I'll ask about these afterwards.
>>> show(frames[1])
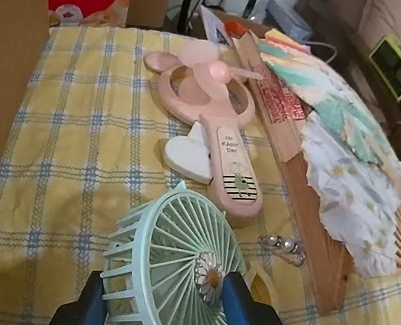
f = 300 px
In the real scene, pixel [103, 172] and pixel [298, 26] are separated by 0.845 m, point to point.
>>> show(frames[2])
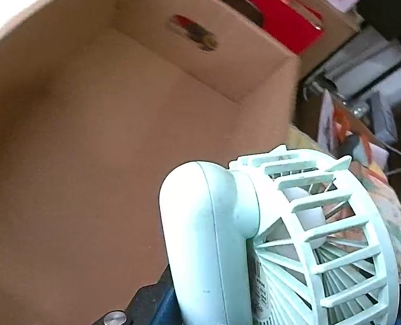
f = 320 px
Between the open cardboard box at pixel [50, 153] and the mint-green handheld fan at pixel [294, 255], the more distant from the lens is the open cardboard box.
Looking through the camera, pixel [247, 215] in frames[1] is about 0.175 m away.
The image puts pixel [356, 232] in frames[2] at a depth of 0.077 m.
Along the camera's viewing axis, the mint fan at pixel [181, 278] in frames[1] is 0.103 m out.
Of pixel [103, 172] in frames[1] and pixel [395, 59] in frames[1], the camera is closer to pixel [103, 172] in frames[1].
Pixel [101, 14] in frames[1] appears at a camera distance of 0.499 m.
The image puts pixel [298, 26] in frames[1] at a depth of 0.807 m.
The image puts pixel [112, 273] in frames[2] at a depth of 0.245 m.
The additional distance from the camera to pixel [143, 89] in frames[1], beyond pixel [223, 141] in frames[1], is 0.034 m.
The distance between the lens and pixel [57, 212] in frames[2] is 0.246 m.
